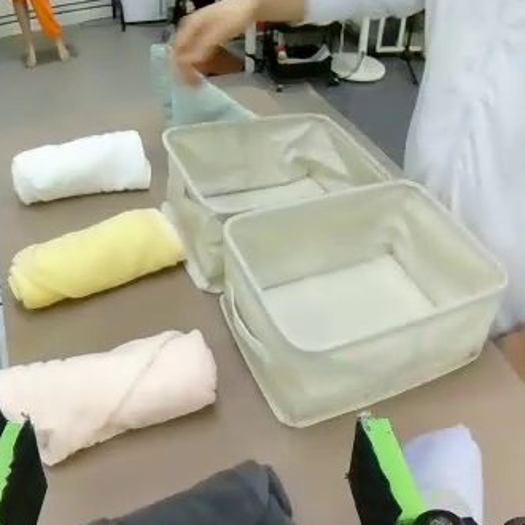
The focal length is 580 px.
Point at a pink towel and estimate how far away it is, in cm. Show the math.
Position in the image: (80, 401)
Edges: (100, 354), (118, 433)
Apparent span = sqrt((118 - 100)**2 + (433 - 354)**2) = 81 px
Real span ~ 8.5 cm
Distance from the camera = focal length * real span / apparent span = 580 * 8.5 / 81 = 60.9 cm
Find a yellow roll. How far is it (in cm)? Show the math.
Position in the image: (132, 245)
Edges: (11, 288), (174, 230)
Apparent span = sqrt((174 - 11)**2 + (288 - 230)**2) = 173 px
Real span ~ 22.8 cm
Distance from the camera = focal length * real span / apparent span = 580 * 22.8 / 173 = 76.4 cm
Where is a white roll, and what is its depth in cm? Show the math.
Position in the image: (97, 163)
Edges: (12, 176), (146, 158)
Apparent span = sqrt((146 - 12)**2 + (176 - 158)**2) = 135 px
Real span ~ 22.1 cm
Distance from the camera = focal length * real span / apparent span = 580 * 22.1 / 135 = 94.9 cm
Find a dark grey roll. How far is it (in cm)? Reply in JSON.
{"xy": [225, 524], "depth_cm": 46.2}
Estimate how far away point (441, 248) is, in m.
0.699
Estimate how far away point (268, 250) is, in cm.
72.2
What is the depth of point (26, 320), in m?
0.735
